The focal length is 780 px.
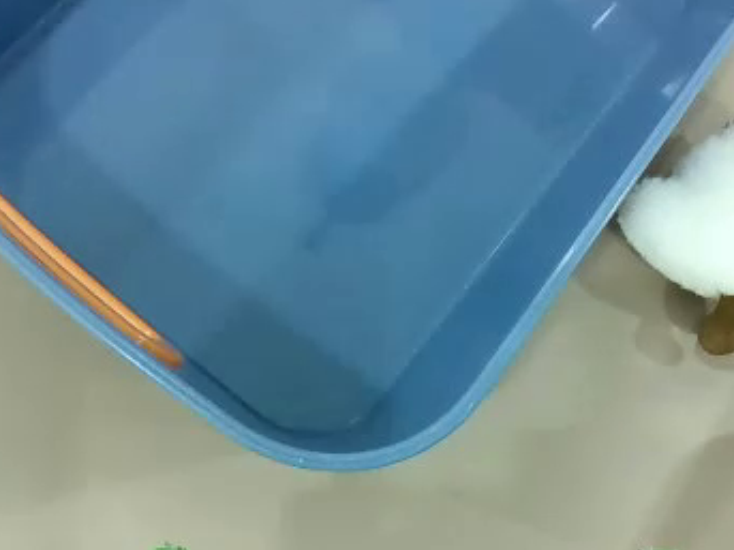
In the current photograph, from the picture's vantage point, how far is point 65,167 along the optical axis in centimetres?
25.7

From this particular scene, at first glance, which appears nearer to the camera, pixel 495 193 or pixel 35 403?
pixel 35 403

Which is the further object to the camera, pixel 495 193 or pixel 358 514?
pixel 495 193

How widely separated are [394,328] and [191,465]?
81 millimetres

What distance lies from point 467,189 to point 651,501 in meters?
0.132

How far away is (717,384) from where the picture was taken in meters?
0.272

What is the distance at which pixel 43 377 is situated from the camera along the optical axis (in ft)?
0.800

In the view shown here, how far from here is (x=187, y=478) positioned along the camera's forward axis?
243 millimetres

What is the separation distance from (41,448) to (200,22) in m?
0.162

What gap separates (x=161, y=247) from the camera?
0.836 feet

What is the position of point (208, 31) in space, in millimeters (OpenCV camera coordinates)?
(-59, -91, 275)

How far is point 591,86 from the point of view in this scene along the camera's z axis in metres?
0.289

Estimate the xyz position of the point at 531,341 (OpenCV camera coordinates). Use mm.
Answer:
(58, 23, 267)

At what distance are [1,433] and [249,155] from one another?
12.8cm

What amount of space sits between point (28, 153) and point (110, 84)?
0.038m

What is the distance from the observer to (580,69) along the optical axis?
290 mm

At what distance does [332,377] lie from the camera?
0.828ft

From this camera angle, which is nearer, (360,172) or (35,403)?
(35,403)

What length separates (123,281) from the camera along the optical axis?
25.0 centimetres

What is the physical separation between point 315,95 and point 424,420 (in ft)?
0.474

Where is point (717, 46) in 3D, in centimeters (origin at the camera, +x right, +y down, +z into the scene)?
(9.8, -6.6, 19.7)
